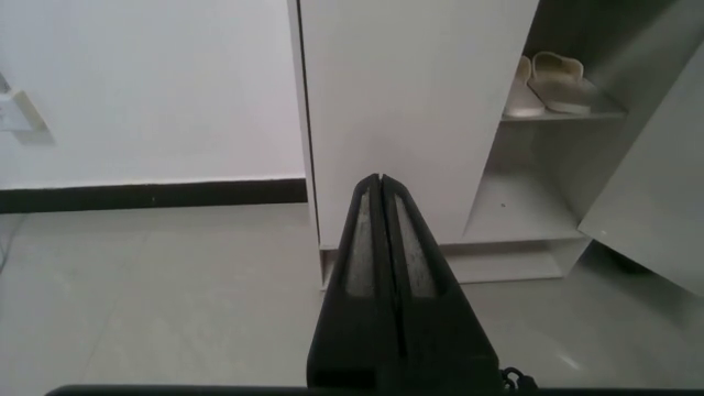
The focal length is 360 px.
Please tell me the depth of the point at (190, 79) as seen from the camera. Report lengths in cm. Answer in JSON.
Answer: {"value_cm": 76}
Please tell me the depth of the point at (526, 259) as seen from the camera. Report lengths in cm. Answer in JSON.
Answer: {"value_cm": 84}
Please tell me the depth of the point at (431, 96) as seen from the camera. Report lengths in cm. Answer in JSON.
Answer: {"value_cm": 49}
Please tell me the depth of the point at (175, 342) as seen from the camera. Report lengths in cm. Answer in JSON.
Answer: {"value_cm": 72}
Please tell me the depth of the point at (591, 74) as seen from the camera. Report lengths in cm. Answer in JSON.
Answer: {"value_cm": 70}
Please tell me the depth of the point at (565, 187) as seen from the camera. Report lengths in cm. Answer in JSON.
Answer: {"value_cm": 79}
